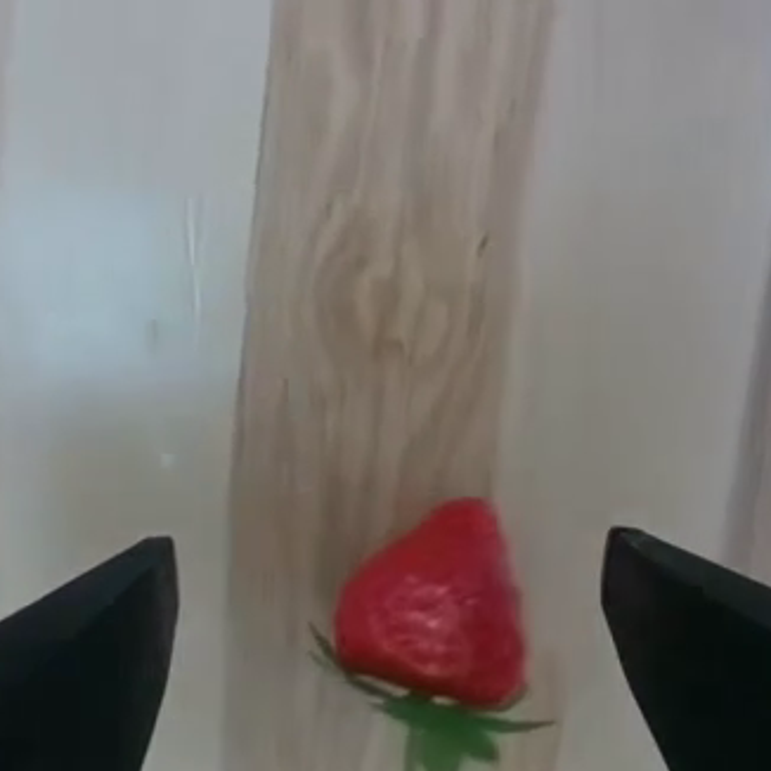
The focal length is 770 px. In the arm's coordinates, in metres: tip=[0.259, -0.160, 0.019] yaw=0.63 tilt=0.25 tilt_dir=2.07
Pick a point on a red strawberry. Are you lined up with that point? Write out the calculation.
Red strawberry: at (431, 601)
Going straight down, the gripper lands at: (368, 527)
Offset right in the picture ~ 0.009 m
Offset up in the picture ~ -0.009 m
Picture right, in the arm's axes = (cos(yaw), sin(yaw)) = (cos(0.63), sin(0.63)) = (0.808, 0.589)
Picture up, in the arm's axes = (-sin(yaw), cos(yaw)) = (-0.589, 0.808)
Move = offset right * picture right + offset up * picture up = 0.009 * (0.808, 0.589) + (-0.009) * (-0.589, 0.808) = (0.013, -0.002) m
Target = tip + move = (0.259, -0.160) + (0.013, -0.002) = (0.272, -0.162) m
Distance to move = sqrt(0.013**2 + (-0.002)**2) = 0.013 m
Lined up (within 0.02 m)? 0.013 < 0.02, so yes
